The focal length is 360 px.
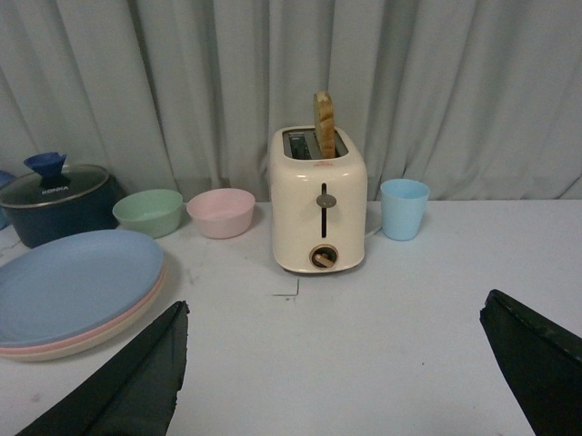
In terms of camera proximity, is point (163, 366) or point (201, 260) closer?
point (163, 366)

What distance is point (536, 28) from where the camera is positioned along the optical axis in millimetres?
532

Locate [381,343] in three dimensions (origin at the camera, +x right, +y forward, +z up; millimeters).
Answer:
(102, 412, -139)

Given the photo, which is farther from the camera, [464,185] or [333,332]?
[464,185]

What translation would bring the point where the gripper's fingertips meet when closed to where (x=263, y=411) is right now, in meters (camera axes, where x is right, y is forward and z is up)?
(-0.036, 0.243, -0.158)

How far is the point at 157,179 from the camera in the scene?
68.6 centimetres

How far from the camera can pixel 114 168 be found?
2.195 ft

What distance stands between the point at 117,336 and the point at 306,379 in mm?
230

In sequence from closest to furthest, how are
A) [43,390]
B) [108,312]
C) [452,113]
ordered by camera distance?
[43,390] < [108,312] < [452,113]

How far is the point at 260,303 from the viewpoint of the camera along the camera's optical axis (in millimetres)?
469

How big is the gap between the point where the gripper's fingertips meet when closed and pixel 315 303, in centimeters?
37.7

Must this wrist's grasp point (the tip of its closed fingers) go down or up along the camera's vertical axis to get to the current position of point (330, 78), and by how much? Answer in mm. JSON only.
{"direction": "up", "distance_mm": 252}

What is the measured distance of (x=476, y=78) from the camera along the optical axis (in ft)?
1.894

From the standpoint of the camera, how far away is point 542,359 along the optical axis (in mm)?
78

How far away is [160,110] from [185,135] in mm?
57

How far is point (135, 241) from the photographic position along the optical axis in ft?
1.780

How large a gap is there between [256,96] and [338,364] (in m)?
0.428

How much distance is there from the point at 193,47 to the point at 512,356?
57.8 cm

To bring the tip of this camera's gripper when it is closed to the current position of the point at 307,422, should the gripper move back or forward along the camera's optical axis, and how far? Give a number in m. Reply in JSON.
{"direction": "forward", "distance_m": 0.234}

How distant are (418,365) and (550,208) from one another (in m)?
0.494

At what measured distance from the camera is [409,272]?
0.525 meters

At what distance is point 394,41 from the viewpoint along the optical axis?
558 millimetres

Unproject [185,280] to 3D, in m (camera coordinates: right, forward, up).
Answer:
(-0.153, 0.516, -0.082)

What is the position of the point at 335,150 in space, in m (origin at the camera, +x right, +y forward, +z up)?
(0.060, 0.507, 0.101)

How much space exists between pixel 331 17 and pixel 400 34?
110mm

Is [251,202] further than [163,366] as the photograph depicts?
Yes

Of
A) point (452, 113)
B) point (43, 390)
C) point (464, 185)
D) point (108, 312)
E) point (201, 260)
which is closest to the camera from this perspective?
point (43, 390)
